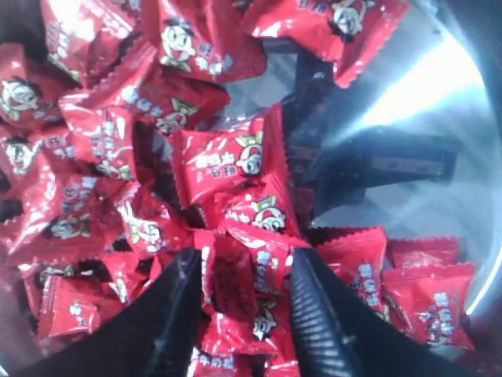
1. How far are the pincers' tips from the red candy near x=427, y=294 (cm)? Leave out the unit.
6.7
